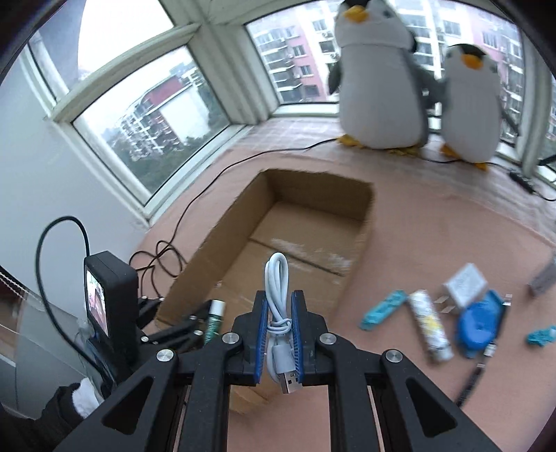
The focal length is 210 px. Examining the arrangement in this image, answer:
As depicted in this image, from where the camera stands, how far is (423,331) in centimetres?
16.4

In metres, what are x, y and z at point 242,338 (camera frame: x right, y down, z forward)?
(-0.015, 0.039, 0.079)

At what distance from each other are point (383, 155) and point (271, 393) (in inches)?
15.49

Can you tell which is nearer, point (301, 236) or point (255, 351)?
point (255, 351)

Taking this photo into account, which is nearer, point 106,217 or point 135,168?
point 106,217

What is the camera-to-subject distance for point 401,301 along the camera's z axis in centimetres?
18.8

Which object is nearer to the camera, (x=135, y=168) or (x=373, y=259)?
(x=373, y=259)

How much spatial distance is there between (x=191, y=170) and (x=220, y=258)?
34.0 cm

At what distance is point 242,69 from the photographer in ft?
1.41

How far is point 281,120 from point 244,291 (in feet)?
1.59

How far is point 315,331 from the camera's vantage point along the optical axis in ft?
0.28

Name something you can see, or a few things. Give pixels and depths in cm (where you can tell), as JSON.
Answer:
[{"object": "printed tube", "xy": [431, 325], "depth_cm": 16.1}, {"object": "coiled white USB cable", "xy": [278, 313]}, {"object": "pink carpet", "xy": [434, 216], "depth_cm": 23.2}, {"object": "blue round case", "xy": [478, 325]}]

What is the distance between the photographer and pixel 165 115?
42.8 cm

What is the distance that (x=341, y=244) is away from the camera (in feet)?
0.83

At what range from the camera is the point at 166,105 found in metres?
0.42

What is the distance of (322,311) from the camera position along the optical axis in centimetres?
22.0

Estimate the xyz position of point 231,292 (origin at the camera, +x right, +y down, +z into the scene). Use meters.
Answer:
(-0.062, 0.067, 0.271)

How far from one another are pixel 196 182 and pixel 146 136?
0.618ft
